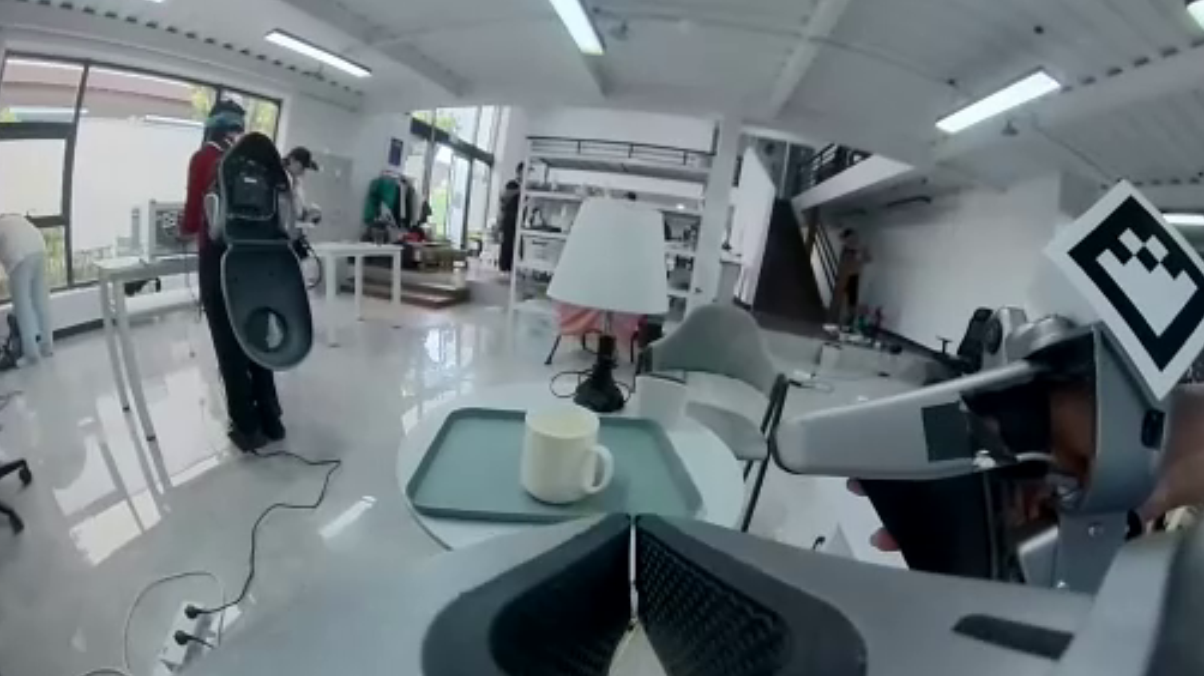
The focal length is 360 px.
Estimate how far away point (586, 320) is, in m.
2.576
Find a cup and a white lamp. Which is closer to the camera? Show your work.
Cup: pixel (567, 468), depth ≈ 36.7 cm
White lamp: pixel (610, 267), depth ≈ 54.5 cm
Compare the depths: 36.7 < 54.5
Closer to the camera: cup
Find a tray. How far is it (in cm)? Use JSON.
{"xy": [471, 468], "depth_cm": 41.9}
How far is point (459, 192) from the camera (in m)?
4.911
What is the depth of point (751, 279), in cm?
555.5
